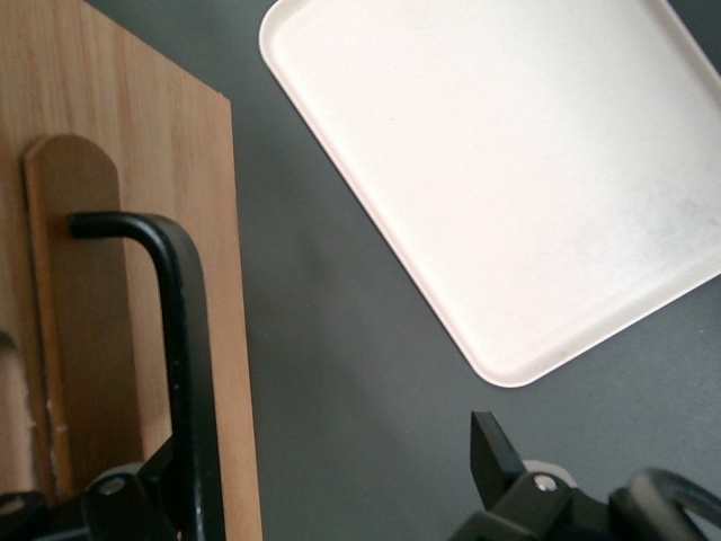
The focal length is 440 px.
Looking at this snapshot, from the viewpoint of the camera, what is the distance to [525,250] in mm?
361

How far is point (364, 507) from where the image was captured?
411 mm

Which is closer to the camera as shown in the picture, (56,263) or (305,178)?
(56,263)

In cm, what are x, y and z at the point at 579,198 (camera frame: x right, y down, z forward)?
(17.3, -5.9, 35.0)

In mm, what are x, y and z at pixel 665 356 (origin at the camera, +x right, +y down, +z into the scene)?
(245, 70, 352)

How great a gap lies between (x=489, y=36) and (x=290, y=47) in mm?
168

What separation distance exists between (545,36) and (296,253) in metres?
0.273

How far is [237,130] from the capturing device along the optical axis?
39.2 cm

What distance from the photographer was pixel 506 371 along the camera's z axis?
37.4 centimetres

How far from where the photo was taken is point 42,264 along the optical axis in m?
0.114

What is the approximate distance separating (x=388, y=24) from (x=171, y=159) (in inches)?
10.27

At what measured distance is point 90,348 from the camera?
0.420 ft

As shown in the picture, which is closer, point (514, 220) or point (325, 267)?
point (514, 220)

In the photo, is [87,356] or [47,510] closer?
[47,510]

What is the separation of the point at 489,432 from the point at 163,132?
6.51 inches

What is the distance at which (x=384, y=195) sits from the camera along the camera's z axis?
1.230 ft

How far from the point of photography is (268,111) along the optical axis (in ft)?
1.265

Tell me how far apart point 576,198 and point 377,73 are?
0.638 feet

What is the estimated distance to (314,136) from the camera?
1.250 ft

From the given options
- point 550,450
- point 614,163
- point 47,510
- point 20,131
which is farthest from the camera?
point 550,450

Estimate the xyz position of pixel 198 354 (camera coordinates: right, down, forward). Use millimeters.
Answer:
(-44, 22, 115)

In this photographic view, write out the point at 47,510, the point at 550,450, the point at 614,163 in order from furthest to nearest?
the point at 550,450 → the point at 614,163 → the point at 47,510

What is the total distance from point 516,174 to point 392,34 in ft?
0.512
